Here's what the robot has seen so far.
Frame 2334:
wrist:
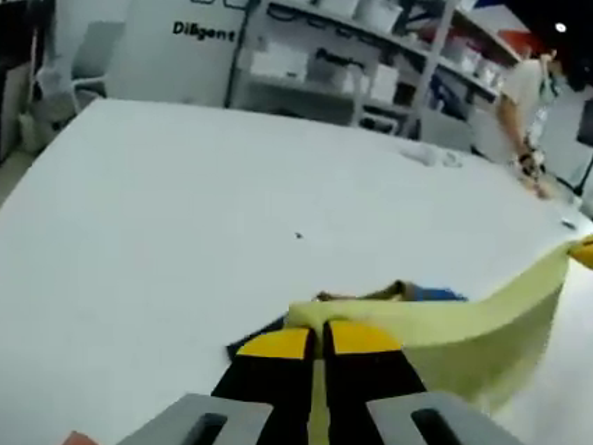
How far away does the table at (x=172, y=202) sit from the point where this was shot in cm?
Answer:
42.6 centimeters
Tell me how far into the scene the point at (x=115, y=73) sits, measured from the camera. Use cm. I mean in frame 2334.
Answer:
185.4 centimeters
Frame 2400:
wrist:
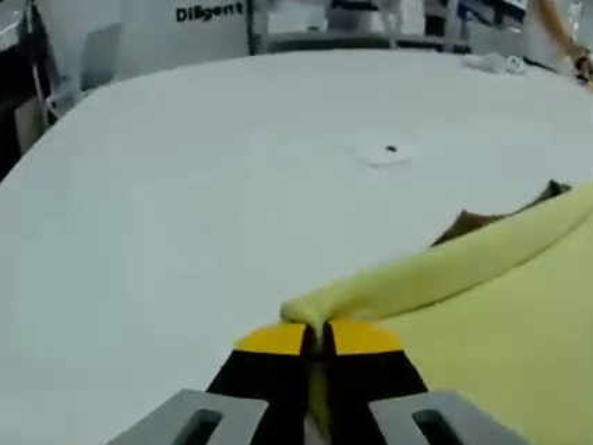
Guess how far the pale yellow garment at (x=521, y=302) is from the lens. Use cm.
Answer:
12.3 centimeters
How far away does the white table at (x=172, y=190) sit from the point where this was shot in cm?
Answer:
21.9 centimeters
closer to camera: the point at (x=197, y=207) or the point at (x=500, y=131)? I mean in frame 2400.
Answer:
the point at (x=197, y=207)
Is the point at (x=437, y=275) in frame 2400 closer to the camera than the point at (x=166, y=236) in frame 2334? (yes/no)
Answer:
yes
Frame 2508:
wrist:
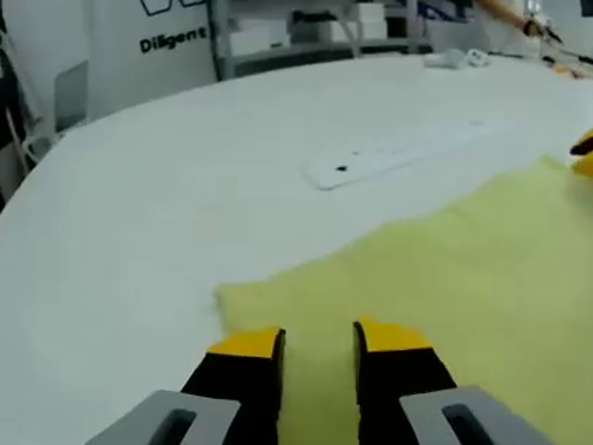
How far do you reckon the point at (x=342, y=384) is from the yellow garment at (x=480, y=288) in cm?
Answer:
9.3 centimeters
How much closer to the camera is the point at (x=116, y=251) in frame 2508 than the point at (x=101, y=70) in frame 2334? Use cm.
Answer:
113.8 centimeters
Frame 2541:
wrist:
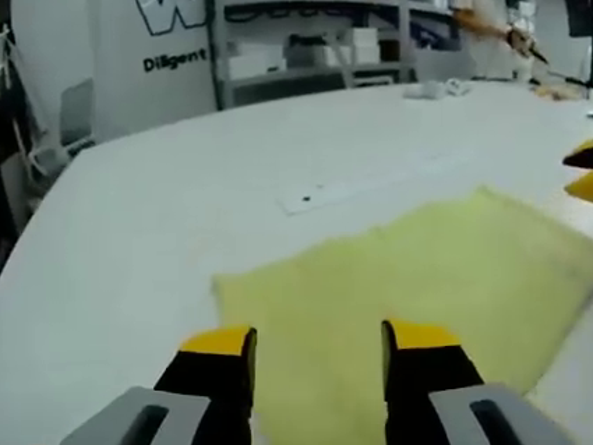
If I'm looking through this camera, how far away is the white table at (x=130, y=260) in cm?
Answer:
29.9 centimeters
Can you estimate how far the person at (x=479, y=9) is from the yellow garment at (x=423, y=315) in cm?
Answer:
167.6 centimeters
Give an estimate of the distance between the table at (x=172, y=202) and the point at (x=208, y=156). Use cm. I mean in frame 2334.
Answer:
18.3 centimeters
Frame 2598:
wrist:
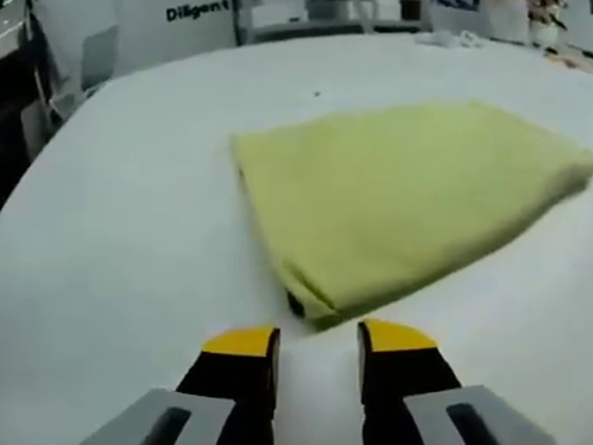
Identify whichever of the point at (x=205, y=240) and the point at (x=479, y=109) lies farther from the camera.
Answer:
the point at (x=479, y=109)
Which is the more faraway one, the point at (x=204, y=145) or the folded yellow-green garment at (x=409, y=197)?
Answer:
the point at (x=204, y=145)
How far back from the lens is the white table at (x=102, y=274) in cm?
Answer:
18.0 centimeters
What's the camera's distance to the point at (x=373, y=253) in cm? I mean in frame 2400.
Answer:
16.3 centimeters
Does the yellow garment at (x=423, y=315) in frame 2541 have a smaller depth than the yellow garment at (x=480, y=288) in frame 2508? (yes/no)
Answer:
no
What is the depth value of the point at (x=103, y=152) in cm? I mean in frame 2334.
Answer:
48.2 centimeters
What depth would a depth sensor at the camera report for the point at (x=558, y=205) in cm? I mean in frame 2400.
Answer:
15.6 centimeters
